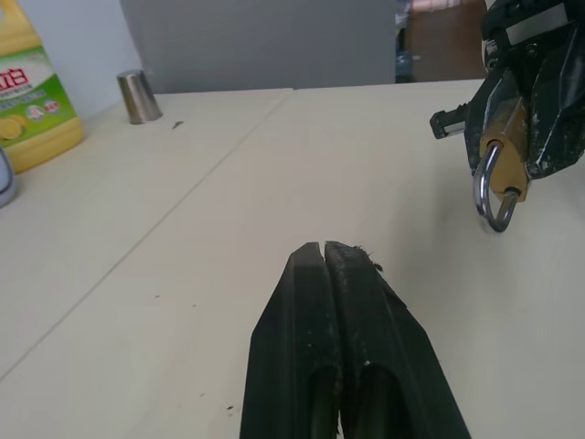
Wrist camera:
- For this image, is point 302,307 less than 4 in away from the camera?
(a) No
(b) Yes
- b
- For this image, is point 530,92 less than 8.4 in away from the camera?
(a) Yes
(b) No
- a
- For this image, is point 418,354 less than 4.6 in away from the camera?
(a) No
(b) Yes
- b
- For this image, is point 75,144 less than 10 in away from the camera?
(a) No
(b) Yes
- a
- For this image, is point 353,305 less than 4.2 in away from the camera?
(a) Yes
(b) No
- a
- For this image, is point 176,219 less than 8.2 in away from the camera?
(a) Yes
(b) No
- b
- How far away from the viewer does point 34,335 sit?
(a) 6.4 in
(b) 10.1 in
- b
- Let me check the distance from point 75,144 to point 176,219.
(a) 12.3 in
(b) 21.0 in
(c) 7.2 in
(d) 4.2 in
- a
